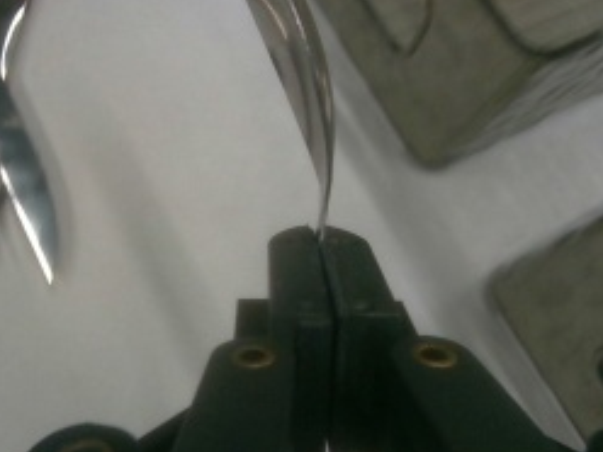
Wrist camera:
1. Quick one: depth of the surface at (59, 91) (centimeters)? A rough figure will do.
~20 cm.
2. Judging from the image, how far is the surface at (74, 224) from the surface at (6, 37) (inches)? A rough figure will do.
~3 in.
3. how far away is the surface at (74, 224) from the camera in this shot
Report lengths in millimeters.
~183 mm.
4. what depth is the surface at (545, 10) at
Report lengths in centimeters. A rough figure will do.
~25 cm.
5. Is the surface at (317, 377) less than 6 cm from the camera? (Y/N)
N.
